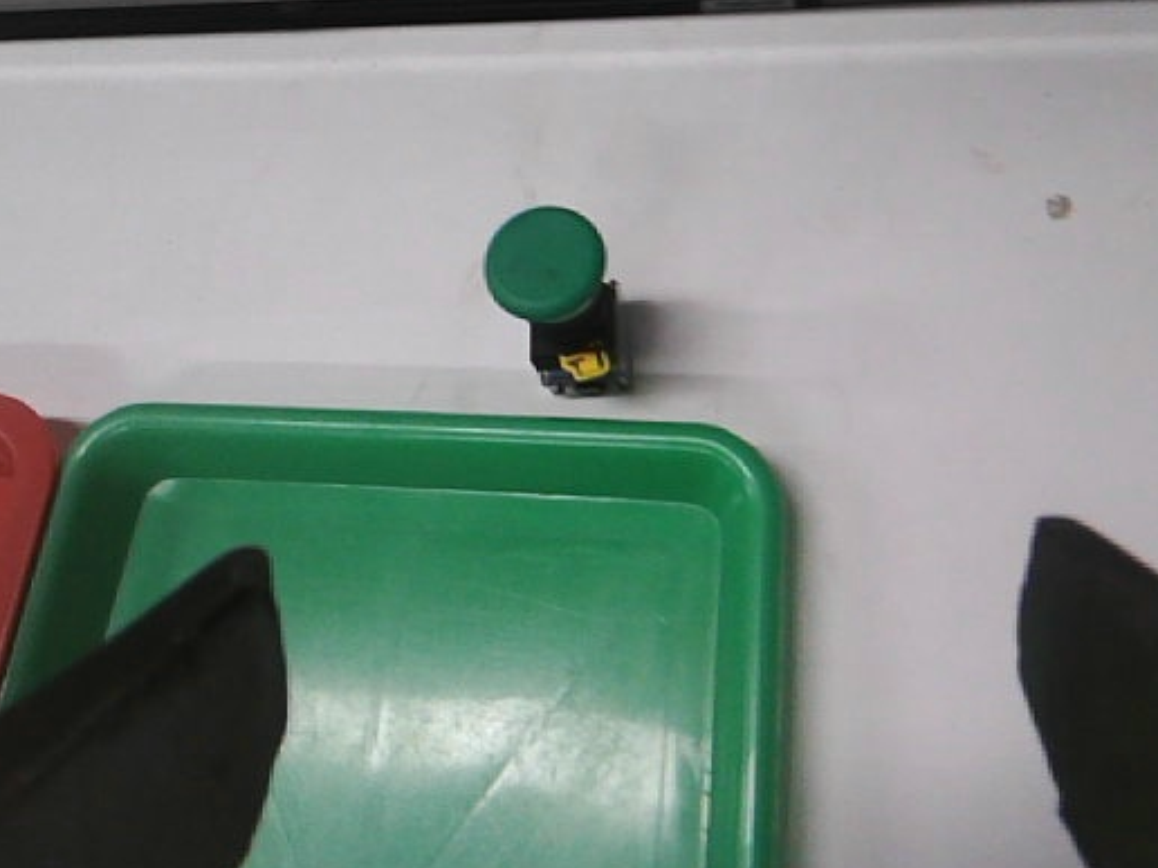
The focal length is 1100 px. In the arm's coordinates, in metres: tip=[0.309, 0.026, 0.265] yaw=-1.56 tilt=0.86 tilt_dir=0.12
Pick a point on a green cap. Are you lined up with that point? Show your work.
Green cap: at (548, 252)
Spot straight below the gripper: (769, 806)
Error right in the image ~ -0.053 m
Error up in the image ~ 0.151 m
Image right, in the arm's axes = (cos(yaw), sin(yaw)) = (cos(-1.56), sin(-1.56)) = (0.011, -1.000)
Image up, in the arm's axes = (-sin(yaw), cos(yaw)) = (1.000, 0.011)
Move = error right * image right + error up * image up = -0.053 * (0.011, -1.000) + 0.151 * (1.000, 0.011) = (0.150, 0.055) m
Target = tip + move = (0.309, 0.026) + (0.150, 0.055) = (0.459, 0.081) m
Length of the move = sqrt(0.150**2 + 0.055**2) = 0.160 m
Lined up (within 0.02 m)? 0.160 >= 0.02, so no
